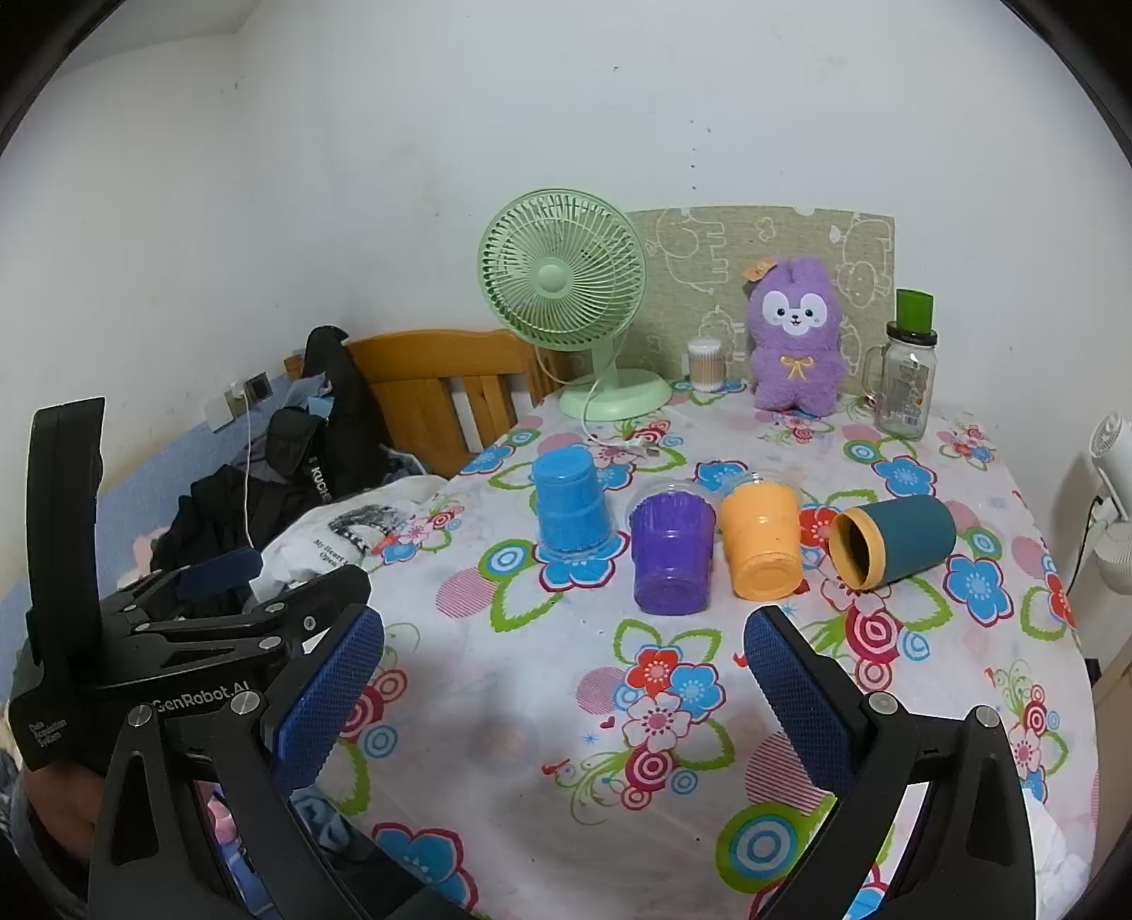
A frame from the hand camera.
camera depth of the purple cup at pixel (670, 522) (centimeters): 30.5
the blue cup at pixel (572, 509) measured length (centimeters): 9.2
sensor-to-purple plush toy distance (centimeters): 48.8
depth to the blue cup at pixel (572, 509) (centimeters): 36.5
width of the blue cup at pixel (572, 509) in scene (centimeters): 6.0
d(the purple cup at pixel (670, 522), the purple plush toy at pixel (796, 311)) (centimeters): 39.4
